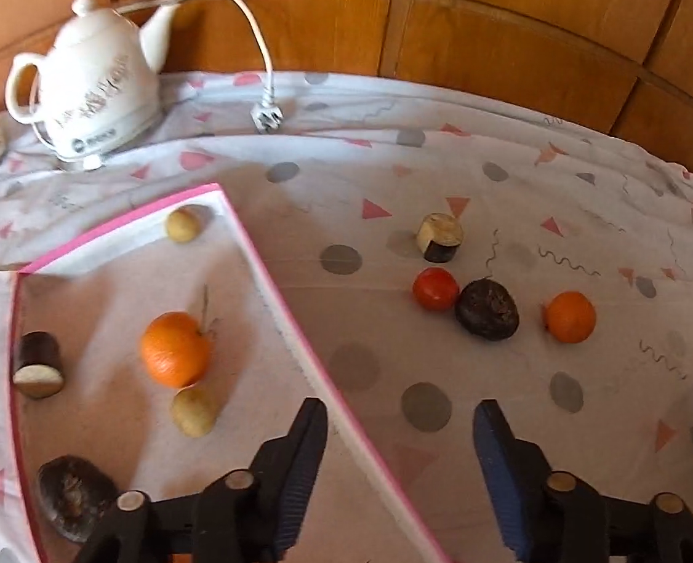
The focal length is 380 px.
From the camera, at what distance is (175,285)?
0.790ft

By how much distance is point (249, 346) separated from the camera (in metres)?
0.216

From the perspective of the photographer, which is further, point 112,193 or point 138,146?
point 138,146

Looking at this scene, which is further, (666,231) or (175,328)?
(666,231)

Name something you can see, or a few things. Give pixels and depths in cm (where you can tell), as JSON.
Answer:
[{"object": "loose orange", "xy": [570, 316], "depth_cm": 22.5}, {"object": "white electric kettle", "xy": [93, 83]}, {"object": "pink tray", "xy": [303, 346], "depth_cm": 18.8}]

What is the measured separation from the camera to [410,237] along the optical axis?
293 millimetres

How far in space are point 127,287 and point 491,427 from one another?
24.8cm

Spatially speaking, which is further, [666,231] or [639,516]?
[666,231]

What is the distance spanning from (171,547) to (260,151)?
331 millimetres

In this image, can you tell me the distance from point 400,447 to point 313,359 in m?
0.066

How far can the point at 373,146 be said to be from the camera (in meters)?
0.352

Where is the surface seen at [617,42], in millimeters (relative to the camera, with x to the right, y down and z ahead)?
(364, -355, 352)

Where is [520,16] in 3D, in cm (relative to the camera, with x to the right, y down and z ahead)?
(20.6, -34.9, 35.9)

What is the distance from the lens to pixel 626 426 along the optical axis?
0.195 meters

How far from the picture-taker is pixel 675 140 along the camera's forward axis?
0.448 meters

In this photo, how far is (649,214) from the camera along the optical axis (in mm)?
347

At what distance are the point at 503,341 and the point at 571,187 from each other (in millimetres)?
257

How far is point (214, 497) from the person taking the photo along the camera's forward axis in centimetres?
6.8
